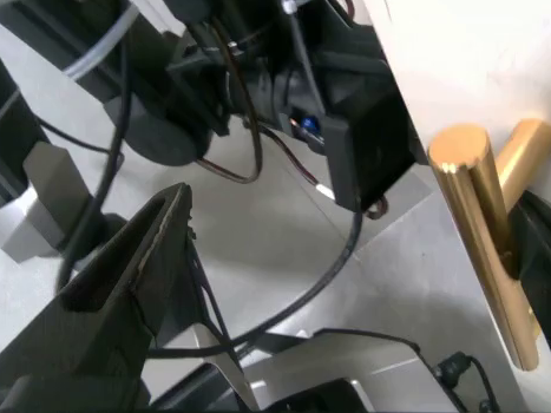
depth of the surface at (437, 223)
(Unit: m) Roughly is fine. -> 0.82
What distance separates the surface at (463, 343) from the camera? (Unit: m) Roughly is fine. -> 0.67
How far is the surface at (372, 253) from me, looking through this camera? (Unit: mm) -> 887
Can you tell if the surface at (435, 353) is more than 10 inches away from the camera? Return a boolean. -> True
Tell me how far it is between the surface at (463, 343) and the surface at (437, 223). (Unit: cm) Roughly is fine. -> 26
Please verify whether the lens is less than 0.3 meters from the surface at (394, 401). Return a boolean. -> False
